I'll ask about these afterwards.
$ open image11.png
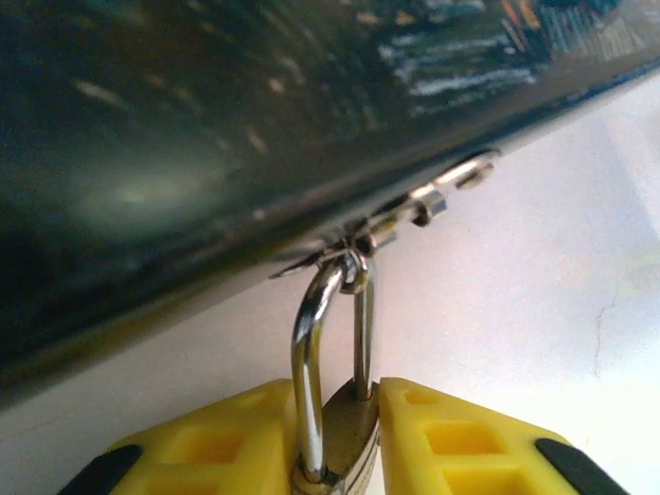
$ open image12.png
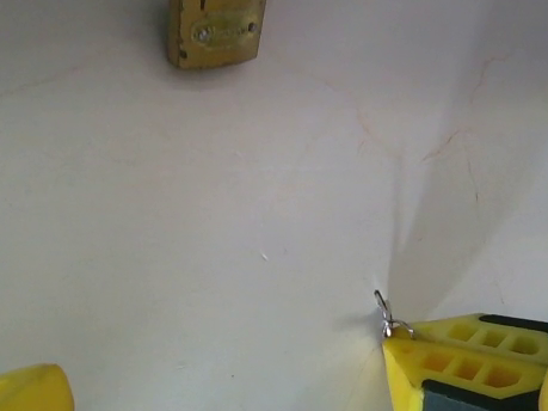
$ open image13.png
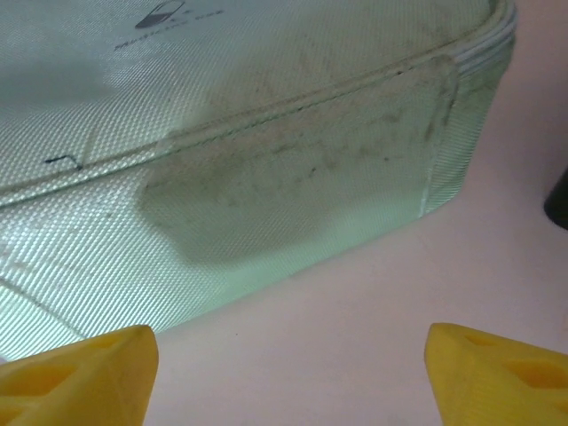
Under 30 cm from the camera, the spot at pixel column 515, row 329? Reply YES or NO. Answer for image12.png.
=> YES
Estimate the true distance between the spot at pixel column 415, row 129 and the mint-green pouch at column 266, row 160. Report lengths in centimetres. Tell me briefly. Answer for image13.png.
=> roughly 6.1 cm
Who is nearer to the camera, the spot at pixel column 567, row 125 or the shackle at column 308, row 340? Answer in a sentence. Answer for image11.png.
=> The shackle at column 308, row 340 is closer.
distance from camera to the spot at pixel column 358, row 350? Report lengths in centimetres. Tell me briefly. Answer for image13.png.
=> 14.3 cm.
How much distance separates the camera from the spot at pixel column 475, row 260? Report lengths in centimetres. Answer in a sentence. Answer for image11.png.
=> The spot at pixel column 475, row 260 sits about 16.8 cm away.
